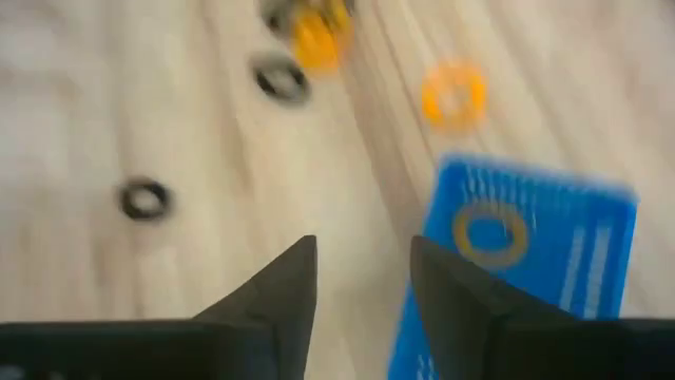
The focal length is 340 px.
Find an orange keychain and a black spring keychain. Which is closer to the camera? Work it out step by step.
Orange keychain: at (450, 77), depth ≈ 29.8 cm
Black spring keychain: at (141, 212), depth ≈ 34.3 cm
Depths: 29.8 < 34.3
Closer: orange keychain
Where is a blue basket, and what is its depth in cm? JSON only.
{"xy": [575, 211], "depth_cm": 22.2}
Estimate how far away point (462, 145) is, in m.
0.283
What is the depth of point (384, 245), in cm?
28.1
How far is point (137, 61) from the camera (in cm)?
39.1
